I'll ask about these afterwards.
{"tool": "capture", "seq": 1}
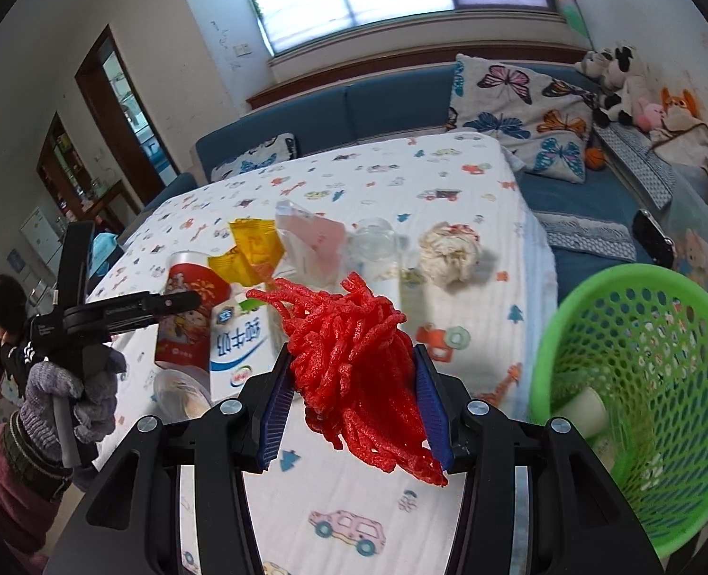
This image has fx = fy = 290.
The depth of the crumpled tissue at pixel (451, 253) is 8.7in.
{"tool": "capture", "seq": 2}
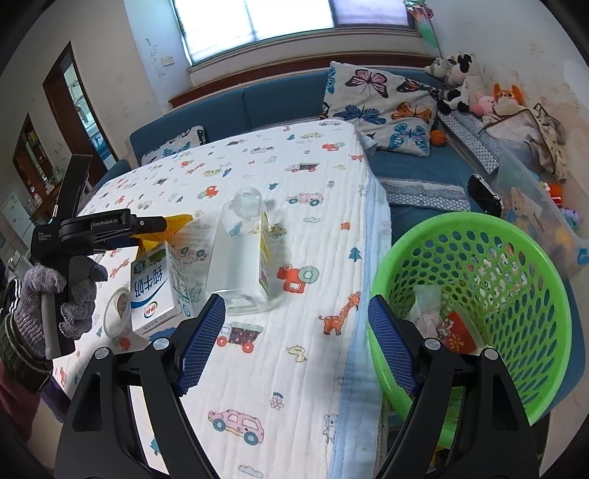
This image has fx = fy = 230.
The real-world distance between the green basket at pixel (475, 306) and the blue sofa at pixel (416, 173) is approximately 25.5in.
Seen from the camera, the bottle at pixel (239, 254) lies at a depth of 8.5in.
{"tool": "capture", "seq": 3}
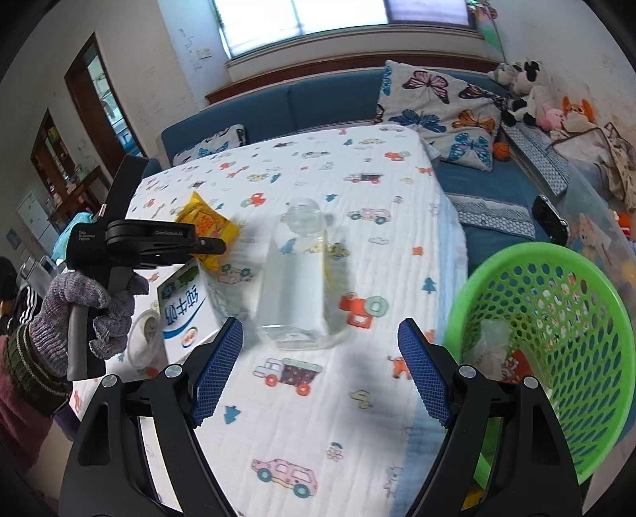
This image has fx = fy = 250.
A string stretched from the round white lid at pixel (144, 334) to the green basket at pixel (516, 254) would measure 16.7in.
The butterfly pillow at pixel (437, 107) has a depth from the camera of 32.7in.
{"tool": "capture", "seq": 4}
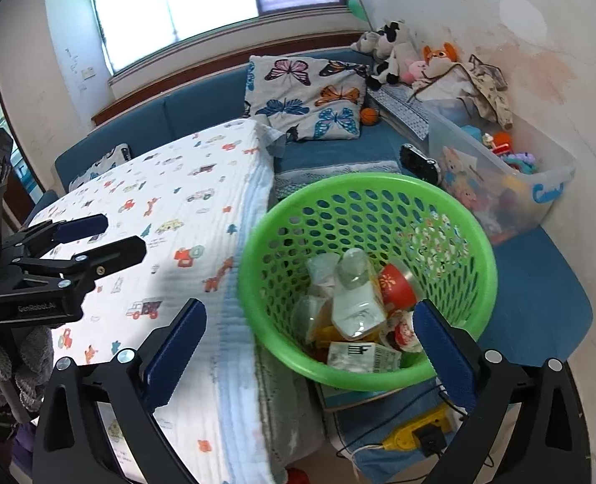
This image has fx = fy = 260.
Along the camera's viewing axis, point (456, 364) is 2.6in out.
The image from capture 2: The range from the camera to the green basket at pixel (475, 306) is 11.4in.
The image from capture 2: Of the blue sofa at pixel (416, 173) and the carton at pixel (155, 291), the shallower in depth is the carton.
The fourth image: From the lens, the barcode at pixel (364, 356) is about 11.0in away.
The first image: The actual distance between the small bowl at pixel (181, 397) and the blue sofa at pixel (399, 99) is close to 50.3in.
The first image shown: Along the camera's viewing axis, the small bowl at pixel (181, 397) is 8.5in out.
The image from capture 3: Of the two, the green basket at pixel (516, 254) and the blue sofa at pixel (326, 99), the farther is the blue sofa.
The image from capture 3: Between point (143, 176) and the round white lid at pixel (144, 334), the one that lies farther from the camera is point (143, 176).
